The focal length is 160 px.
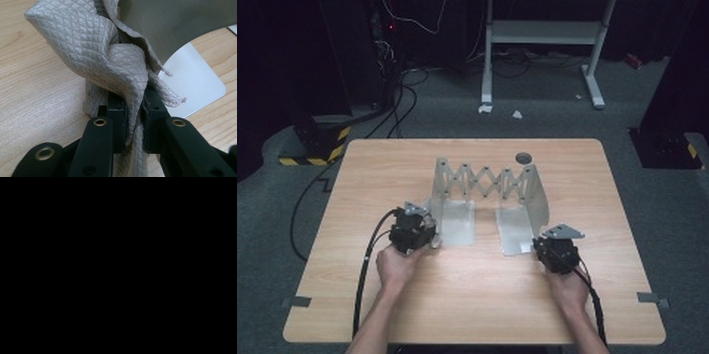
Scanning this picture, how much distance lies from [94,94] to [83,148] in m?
0.055

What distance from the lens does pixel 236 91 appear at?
0.511 ft

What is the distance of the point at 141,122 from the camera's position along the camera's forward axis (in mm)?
85

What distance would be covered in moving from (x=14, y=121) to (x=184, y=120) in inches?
4.60

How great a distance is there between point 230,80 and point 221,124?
1.92 inches

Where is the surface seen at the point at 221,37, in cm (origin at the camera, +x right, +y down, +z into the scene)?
(11.6, -5.7, 18.3)

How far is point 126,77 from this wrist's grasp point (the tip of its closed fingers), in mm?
40

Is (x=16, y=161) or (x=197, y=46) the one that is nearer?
(x=16, y=161)

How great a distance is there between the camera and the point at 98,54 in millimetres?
74

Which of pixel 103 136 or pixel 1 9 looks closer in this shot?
pixel 103 136

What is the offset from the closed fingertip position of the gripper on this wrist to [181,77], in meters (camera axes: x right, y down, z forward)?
(0.053, -0.019, 0.040)

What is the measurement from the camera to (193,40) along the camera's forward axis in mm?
176

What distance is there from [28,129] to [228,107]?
16.9 centimetres

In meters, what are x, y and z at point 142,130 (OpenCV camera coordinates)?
(0.012, 0.022, 0.083)

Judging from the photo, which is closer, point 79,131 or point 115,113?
point 115,113

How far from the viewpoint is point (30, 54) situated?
0.142 metres

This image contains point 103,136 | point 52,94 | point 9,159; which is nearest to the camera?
point 103,136

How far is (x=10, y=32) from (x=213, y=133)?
0.205m

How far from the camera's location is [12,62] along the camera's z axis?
13.7 centimetres

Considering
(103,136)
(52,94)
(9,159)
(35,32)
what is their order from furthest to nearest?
(35,32), (52,94), (9,159), (103,136)

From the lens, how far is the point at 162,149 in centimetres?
7.4

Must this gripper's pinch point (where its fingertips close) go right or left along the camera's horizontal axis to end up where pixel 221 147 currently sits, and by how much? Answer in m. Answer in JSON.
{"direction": "right", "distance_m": 0.077}

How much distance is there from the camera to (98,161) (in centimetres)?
5.1

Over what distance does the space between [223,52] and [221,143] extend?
9.9cm

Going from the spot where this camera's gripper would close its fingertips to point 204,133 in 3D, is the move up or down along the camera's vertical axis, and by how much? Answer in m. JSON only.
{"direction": "down", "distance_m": 0.030}

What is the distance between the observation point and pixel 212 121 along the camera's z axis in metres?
0.140

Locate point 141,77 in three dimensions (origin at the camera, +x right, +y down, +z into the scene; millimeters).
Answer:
(11, -5, 78)
